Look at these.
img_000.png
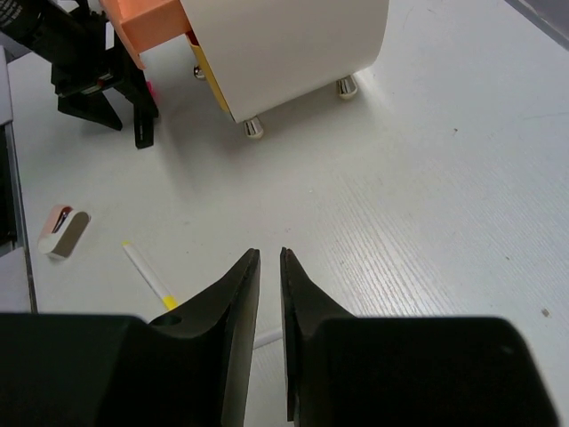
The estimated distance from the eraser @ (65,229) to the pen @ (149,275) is 12 cm.
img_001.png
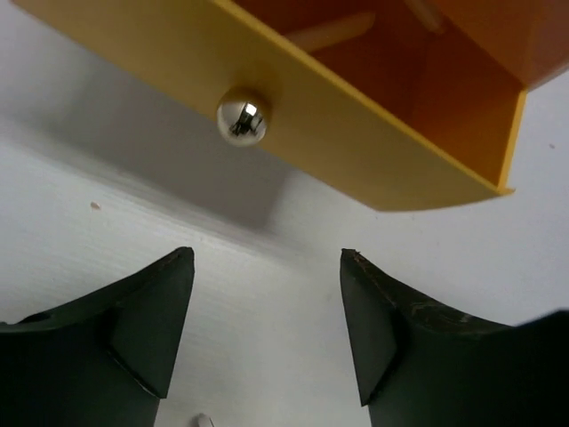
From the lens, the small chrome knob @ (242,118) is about 14 cm away.
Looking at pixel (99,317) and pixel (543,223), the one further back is pixel (543,223).
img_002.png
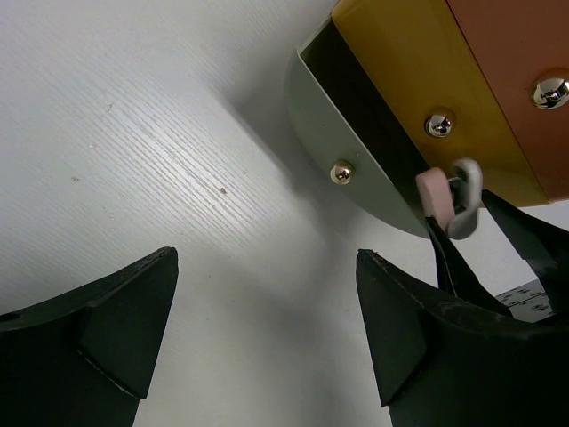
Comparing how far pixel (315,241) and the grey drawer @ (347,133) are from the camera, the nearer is the grey drawer @ (347,133).
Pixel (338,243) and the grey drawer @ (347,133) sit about 15 cm from each other.
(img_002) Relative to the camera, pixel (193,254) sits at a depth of 31 cm.
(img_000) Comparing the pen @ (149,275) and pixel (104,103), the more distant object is pixel (104,103).
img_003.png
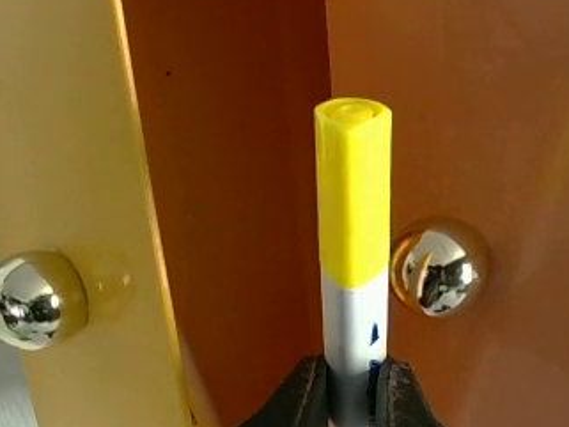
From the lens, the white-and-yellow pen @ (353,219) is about 12 cm away.
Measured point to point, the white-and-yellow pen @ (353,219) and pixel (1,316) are 9 cm apart.
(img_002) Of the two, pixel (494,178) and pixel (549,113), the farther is pixel (494,178).
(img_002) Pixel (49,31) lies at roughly 26 cm from the camera.
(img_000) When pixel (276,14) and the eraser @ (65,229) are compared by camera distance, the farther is the eraser @ (65,229).
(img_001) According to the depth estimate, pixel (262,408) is 28 cm from the camera.
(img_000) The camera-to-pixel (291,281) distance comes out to 11 cm.
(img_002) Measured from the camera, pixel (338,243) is 39 cm away.
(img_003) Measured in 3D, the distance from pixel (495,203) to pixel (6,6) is 11 cm.
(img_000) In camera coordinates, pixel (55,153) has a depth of 50 cm.
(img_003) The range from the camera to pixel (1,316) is 16 cm.
